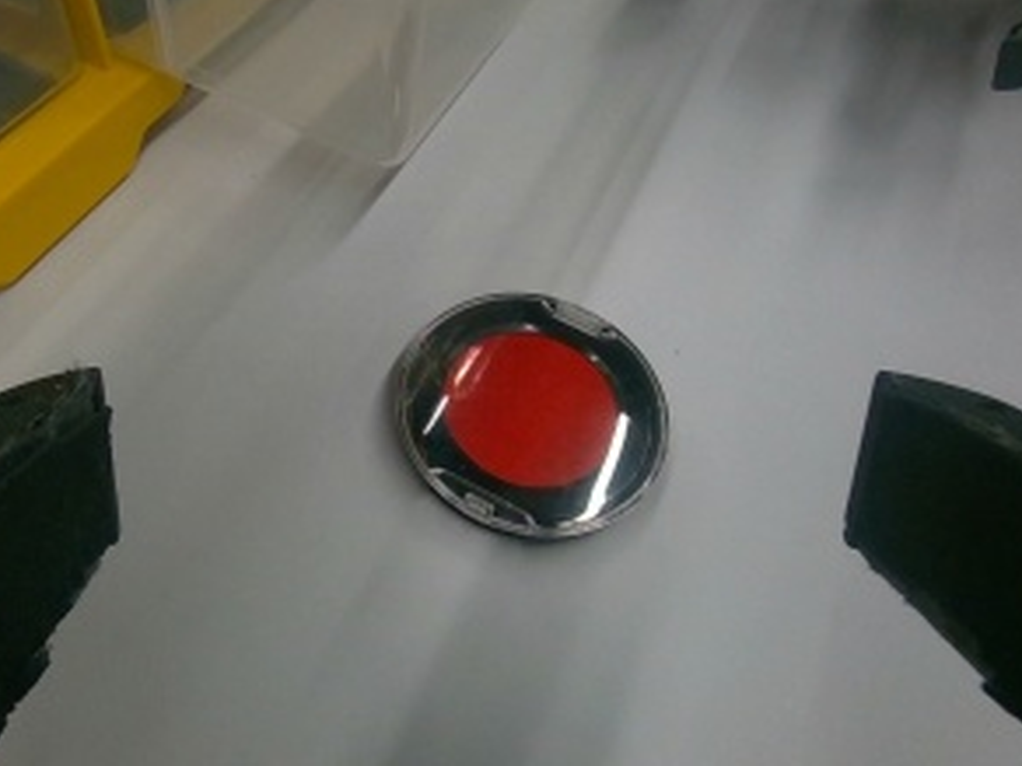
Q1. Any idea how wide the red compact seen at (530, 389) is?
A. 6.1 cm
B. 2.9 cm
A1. A

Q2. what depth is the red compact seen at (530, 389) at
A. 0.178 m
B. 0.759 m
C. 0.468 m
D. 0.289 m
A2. A

